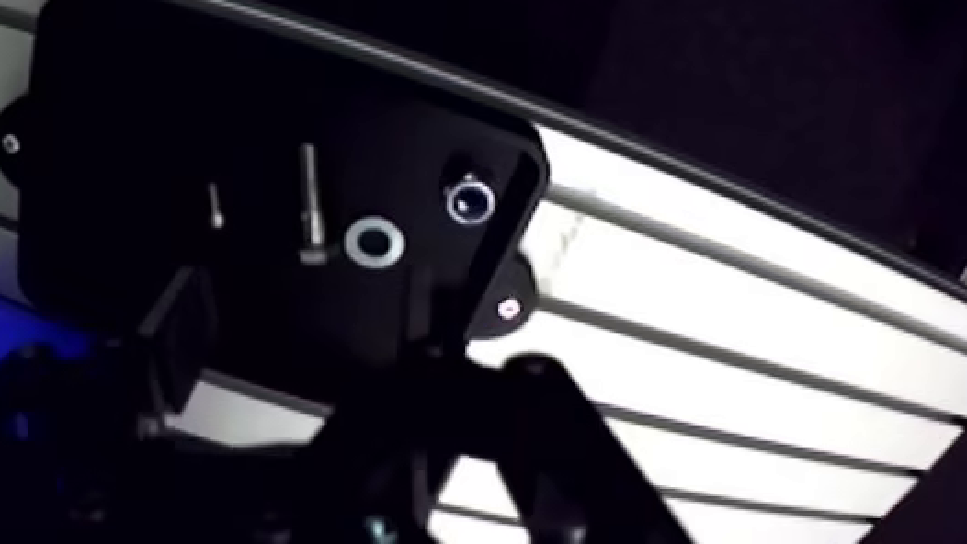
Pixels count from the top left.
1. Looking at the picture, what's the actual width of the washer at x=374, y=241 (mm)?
My estimate is 25 millimeters.
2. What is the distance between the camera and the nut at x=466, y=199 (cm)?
It's roughly 26.4 centimeters from the lens.
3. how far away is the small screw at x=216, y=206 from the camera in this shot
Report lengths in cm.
The depth is 27.0 centimeters.
